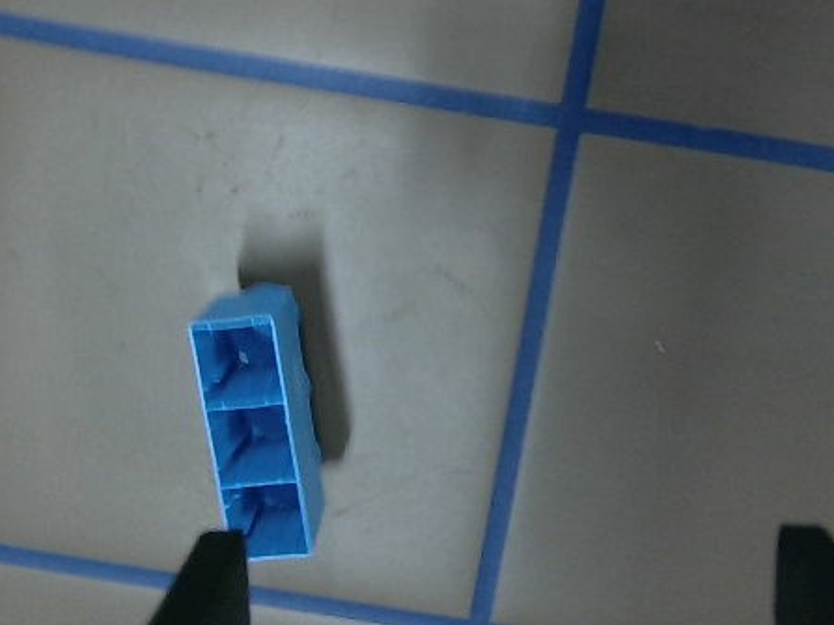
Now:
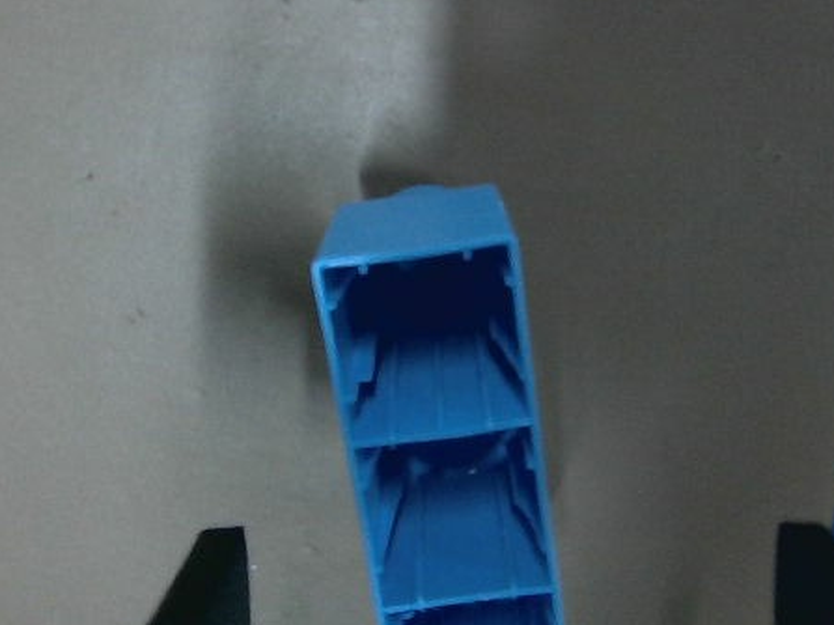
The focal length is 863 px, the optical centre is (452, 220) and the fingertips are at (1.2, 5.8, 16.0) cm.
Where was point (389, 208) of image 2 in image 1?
[240, 296]
